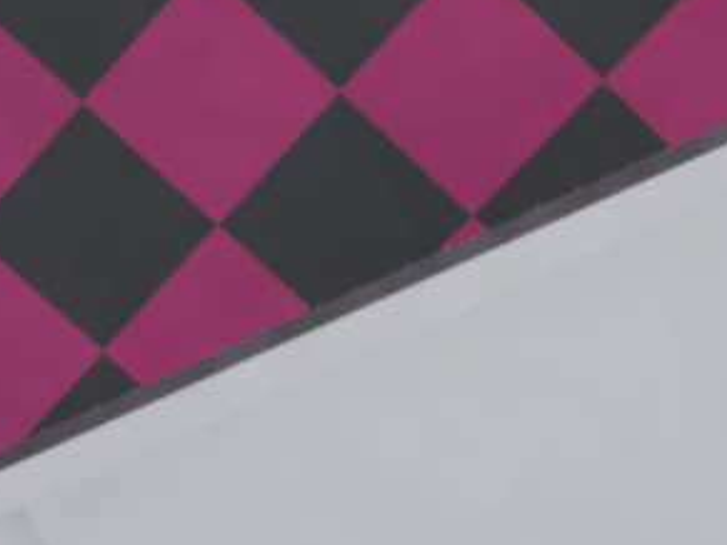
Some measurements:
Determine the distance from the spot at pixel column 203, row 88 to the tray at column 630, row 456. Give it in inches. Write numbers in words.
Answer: three inches
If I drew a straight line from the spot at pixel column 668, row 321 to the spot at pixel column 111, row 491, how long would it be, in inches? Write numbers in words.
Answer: three inches
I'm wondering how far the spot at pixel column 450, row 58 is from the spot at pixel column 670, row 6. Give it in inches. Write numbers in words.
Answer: one inch
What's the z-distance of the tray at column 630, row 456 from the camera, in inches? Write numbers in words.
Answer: five inches
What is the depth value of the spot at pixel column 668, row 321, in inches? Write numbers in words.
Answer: five inches
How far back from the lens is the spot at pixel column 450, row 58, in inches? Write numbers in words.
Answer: five inches
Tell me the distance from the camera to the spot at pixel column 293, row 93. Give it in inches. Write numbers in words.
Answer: five inches
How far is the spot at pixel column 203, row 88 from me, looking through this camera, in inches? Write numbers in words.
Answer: five inches
